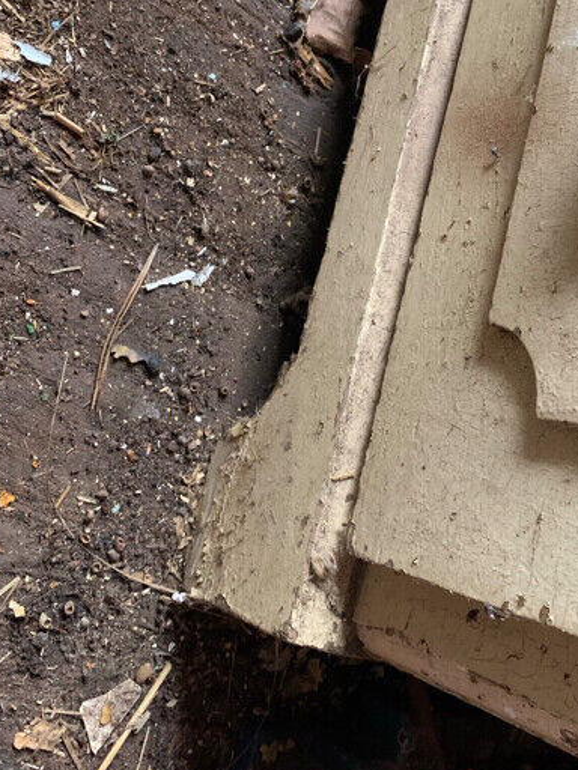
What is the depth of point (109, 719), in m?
0.470
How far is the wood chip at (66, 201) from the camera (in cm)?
47.4
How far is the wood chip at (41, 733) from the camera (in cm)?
45.0
